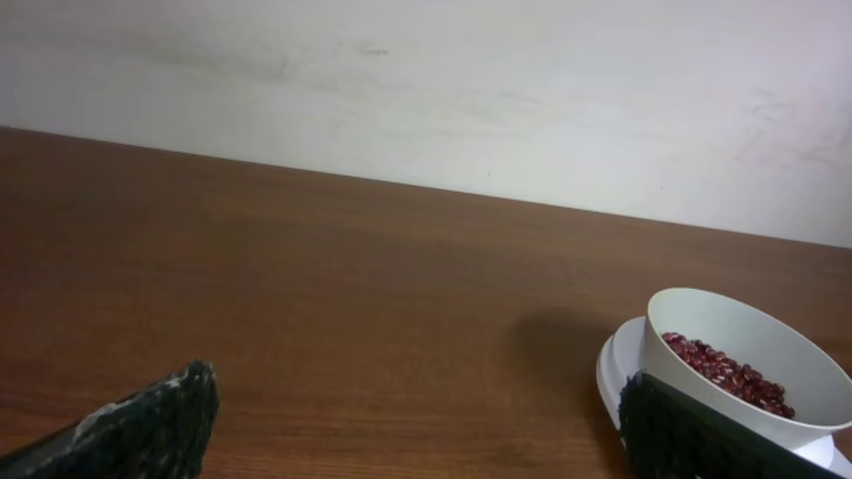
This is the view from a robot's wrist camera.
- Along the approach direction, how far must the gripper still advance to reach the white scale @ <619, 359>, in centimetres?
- Close to 17.3 cm.
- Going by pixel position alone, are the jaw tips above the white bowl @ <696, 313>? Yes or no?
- No.
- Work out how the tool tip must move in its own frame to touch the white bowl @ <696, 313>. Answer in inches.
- It's 8.4 in right, 5.1 in down and 8.2 in forward in the gripper's frame.
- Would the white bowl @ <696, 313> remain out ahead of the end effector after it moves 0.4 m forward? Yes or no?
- no
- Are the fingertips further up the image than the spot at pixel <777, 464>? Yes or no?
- Yes.
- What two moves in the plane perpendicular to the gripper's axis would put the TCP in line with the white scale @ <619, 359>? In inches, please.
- You'd move 5.5 in right and 5.7 in down.
